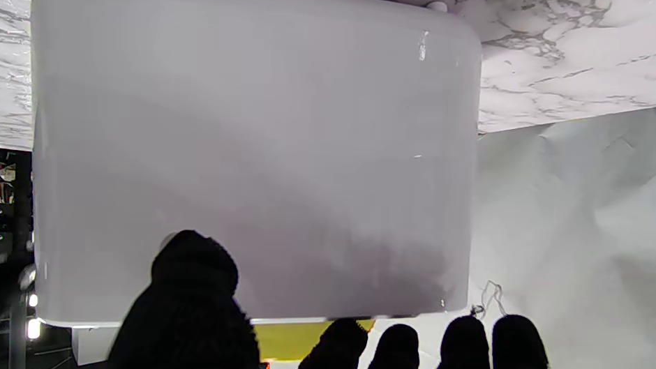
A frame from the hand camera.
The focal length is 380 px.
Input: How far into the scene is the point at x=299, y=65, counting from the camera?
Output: 15.9 centimetres.
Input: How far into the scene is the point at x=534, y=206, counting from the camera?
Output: 70.4 centimetres.
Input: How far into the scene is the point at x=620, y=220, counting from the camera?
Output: 61.6 centimetres.
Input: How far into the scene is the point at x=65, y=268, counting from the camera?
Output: 14.8 centimetres.
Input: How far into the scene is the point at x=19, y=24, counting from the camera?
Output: 26.6 centimetres.
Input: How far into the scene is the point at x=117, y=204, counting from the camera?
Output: 15.3 centimetres.
